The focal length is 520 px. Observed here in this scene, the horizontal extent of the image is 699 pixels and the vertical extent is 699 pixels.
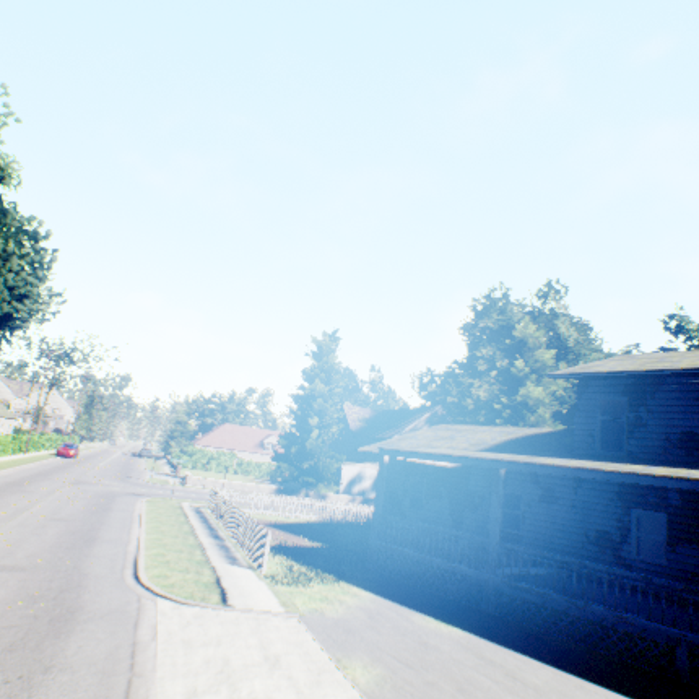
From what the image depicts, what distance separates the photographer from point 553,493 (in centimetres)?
1964

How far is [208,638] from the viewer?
9769 mm

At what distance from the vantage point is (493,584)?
1530 centimetres

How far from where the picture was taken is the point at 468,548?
2178 centimetres

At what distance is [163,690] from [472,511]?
54.6 feet

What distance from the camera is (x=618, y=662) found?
39.9ft

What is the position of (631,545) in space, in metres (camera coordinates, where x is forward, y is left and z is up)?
(17.26, -9.32, -6.52)

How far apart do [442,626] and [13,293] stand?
29718 mm

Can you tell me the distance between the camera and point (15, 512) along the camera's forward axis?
65.6ft

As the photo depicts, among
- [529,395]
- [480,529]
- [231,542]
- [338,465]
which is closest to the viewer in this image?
[231,542]

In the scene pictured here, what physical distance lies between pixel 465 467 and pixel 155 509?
50.4ft

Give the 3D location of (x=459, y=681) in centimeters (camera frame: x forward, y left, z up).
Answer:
(957, -203, -617)

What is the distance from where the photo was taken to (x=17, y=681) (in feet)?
23.5

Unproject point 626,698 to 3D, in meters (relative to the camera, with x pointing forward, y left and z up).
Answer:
(9.98, -5.32, -6.71)

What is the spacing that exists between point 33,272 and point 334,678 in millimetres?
28413

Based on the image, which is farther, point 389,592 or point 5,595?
point 389,592

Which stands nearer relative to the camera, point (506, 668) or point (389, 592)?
point (506, 668)

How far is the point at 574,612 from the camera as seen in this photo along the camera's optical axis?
1346cm

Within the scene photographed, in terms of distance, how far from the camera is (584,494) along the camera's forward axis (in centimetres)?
1879

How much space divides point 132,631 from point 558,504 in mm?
15360

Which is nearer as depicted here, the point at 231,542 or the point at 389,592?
the point at 389,592

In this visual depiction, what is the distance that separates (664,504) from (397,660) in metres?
11.4

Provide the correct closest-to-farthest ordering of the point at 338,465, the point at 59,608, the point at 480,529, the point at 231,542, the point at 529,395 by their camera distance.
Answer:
the point at 59,608, the point at 231,542, the point at 480,529, the point at 529,395, the point at 338,465
